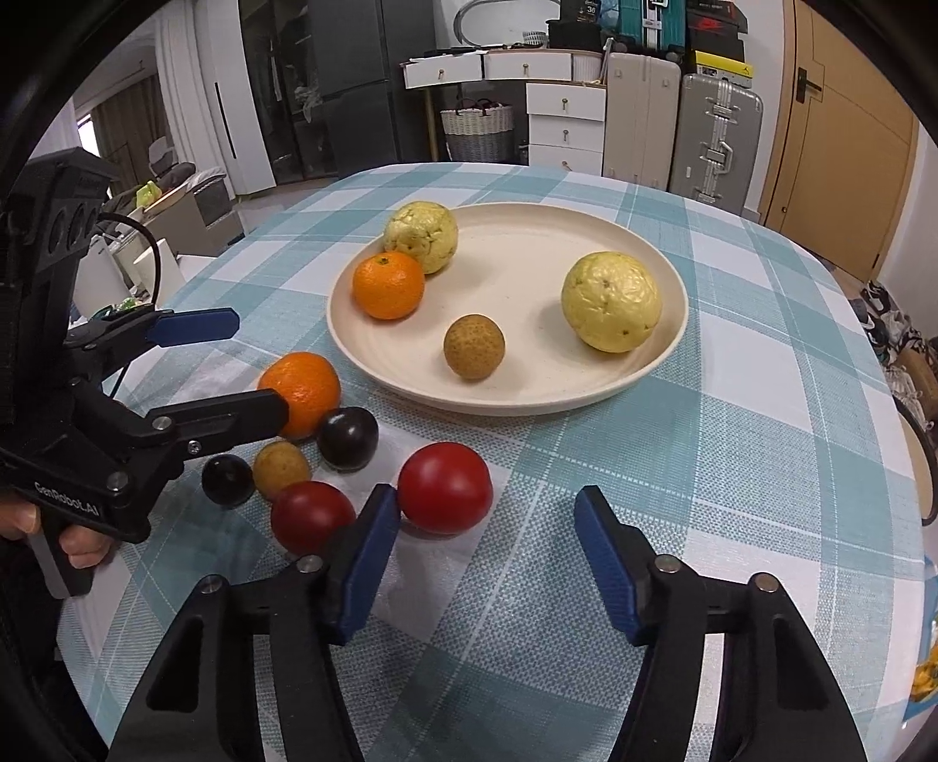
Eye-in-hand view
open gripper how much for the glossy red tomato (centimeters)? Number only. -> 3.2
